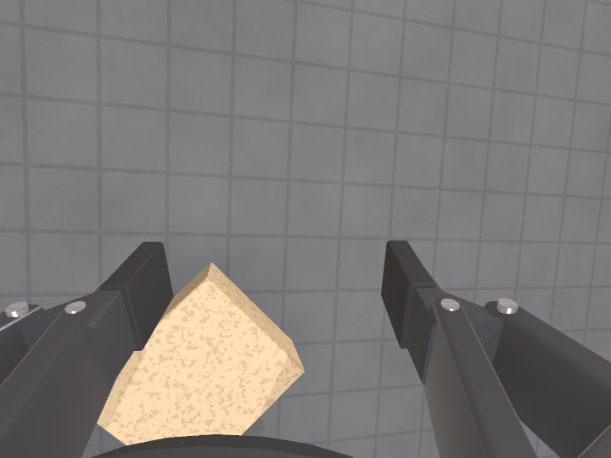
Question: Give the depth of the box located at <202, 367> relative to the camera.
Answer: 16.7 cm, roughly.

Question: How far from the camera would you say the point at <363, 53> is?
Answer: The depth is 21.2 cm.

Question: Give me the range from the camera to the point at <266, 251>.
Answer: Looks like 21.1 cm.

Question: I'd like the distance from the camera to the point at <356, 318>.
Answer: About 22.8 cm from the camera.

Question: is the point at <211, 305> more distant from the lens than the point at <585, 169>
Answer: No.

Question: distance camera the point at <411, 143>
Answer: 22.5 cm or so.

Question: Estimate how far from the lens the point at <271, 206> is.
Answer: I'd say 20.9 cm.

